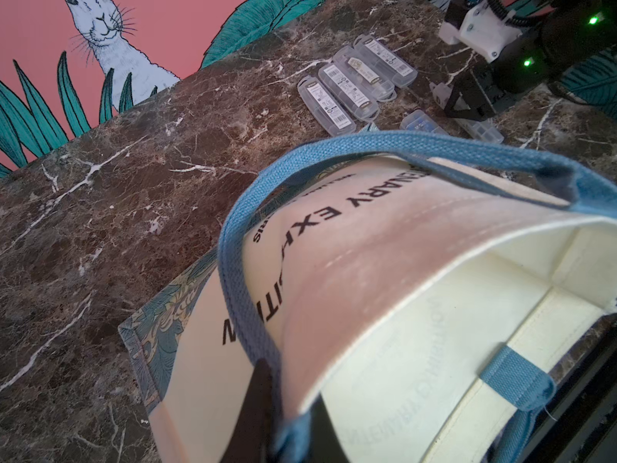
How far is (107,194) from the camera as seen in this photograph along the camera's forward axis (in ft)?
1.300

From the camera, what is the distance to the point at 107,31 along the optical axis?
0.379 meters

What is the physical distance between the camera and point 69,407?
29.4cm

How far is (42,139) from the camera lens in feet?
1.347

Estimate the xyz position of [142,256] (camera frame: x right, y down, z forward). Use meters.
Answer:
(-0.246, 0.035, 0.363)

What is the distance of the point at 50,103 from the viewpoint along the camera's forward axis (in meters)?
0.386

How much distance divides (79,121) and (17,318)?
12.65 inches

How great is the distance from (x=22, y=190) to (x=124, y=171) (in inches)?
6.92

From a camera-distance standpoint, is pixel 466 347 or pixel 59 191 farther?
pixel 59 191

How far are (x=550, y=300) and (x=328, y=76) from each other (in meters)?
0.444

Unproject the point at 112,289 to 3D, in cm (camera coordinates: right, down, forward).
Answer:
(-27.9, 7.7, 34.4)

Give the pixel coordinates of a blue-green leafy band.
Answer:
[159, 321]

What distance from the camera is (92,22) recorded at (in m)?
0.362

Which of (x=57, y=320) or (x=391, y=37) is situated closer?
(x=57, y=320)

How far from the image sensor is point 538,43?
0.291m

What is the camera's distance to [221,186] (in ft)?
1.343

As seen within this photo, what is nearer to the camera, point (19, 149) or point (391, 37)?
point (19, 149)

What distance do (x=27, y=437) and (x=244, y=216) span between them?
405 millimetres
